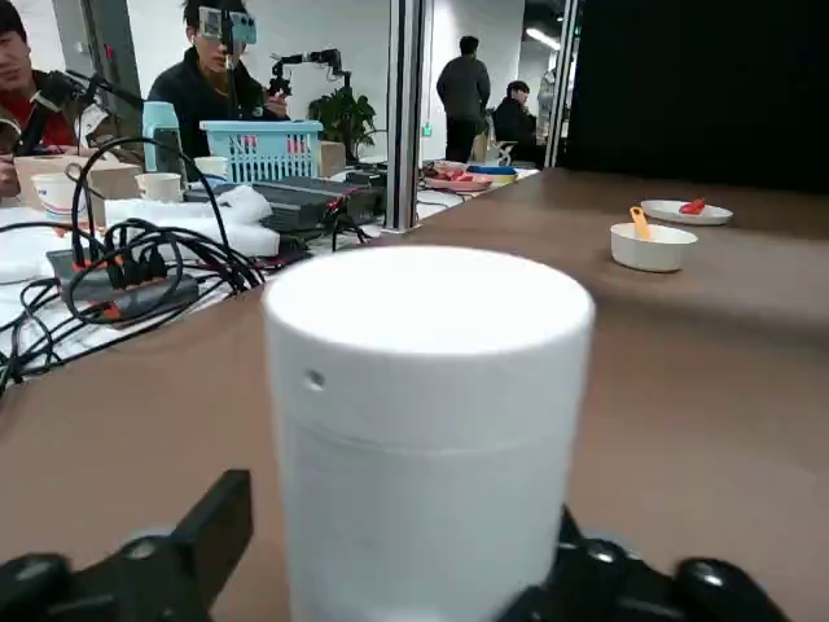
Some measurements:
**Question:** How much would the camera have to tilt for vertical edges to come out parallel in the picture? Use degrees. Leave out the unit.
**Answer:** 23

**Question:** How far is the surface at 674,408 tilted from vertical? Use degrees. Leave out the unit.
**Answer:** 90

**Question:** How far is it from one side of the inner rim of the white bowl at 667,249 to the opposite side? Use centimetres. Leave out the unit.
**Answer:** 10.4

